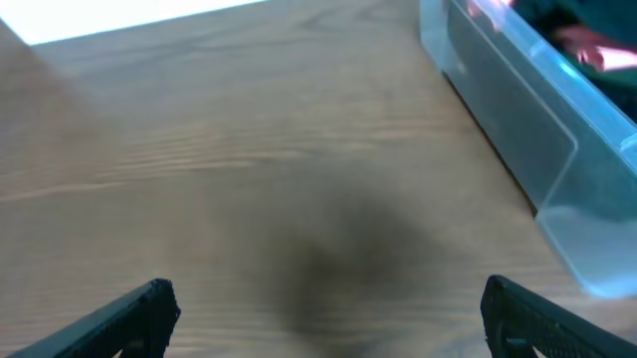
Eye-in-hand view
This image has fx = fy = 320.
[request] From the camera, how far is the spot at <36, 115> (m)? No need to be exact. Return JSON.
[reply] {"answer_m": 0.46}
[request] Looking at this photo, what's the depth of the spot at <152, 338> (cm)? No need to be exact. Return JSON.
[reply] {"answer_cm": 9}
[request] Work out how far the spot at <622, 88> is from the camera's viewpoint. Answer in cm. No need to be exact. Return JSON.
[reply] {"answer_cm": 20}
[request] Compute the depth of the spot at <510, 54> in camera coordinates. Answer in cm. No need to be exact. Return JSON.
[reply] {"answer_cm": 23}
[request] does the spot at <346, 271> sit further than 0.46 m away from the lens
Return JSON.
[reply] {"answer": false}
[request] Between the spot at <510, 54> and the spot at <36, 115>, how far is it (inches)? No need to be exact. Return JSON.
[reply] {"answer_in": 24}
